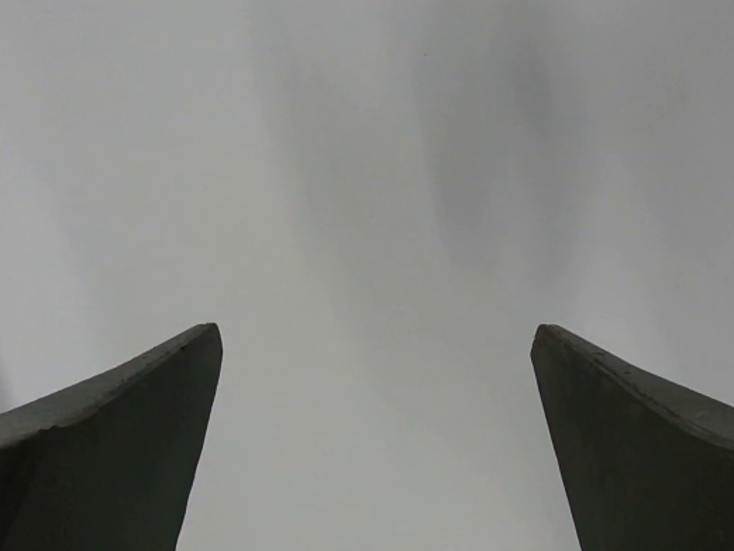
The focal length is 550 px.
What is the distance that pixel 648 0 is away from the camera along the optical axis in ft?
0.765

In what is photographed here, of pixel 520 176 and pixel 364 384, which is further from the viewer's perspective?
pixel 364 384

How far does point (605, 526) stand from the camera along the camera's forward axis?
105 mm

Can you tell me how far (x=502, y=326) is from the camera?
0.292 metres

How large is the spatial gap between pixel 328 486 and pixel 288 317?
4.62 inches

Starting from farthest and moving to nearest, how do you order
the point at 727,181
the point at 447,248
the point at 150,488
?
the point at 447,248 > the point at 727,181 > the point at 150,488

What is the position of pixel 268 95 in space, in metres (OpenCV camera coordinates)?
(-0.057, -0.105, 0.321)

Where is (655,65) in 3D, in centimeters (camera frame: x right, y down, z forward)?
(12.7, -9.2, 23.7)

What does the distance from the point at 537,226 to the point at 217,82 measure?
8.15 inches

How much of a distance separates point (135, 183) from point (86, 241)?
0.071 m

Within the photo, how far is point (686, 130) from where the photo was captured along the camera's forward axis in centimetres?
23.8

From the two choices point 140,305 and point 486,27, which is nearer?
point 486,27

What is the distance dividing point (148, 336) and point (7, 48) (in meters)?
0.233

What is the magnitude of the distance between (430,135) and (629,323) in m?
0.137

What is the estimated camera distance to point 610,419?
10.2cm

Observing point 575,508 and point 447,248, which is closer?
point 575,508

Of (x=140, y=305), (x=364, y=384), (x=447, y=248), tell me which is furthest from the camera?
(x=140, y=305)

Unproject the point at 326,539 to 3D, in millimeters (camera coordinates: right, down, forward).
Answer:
(-28, 181, 377)

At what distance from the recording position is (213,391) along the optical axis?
146 millimetres

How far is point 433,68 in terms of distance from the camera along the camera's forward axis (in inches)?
10.95

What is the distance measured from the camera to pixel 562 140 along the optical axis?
260 mm

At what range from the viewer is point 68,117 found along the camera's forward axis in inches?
15.46

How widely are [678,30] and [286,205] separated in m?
0.217
